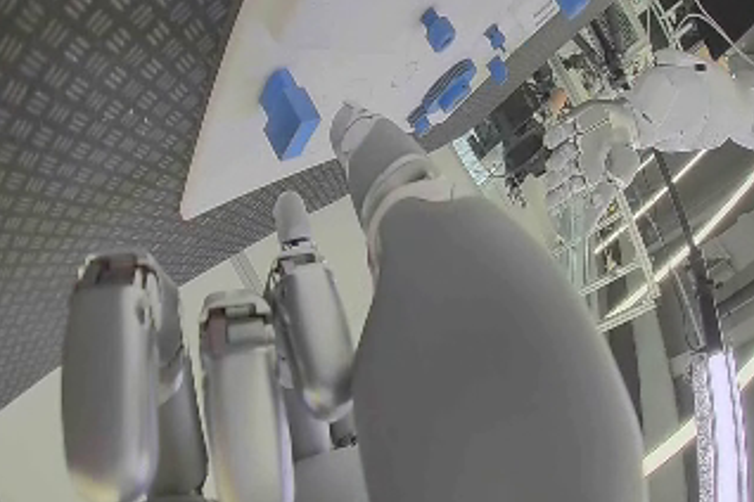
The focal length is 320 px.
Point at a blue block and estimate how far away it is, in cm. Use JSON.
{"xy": [290, 112], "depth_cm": 11.9}
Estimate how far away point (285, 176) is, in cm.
23.4
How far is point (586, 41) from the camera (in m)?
0.707
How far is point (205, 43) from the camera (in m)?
0.090
